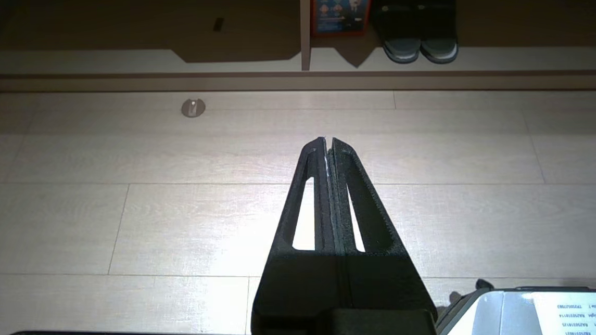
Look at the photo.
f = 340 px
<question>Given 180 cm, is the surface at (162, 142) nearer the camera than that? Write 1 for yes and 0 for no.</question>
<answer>1</answer>
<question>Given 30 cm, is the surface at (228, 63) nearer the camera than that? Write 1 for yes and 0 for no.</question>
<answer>0</answer>
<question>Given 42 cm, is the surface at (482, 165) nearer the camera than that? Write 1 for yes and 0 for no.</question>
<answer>0</answer>
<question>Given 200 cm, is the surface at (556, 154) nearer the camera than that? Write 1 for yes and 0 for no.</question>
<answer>1</answer>
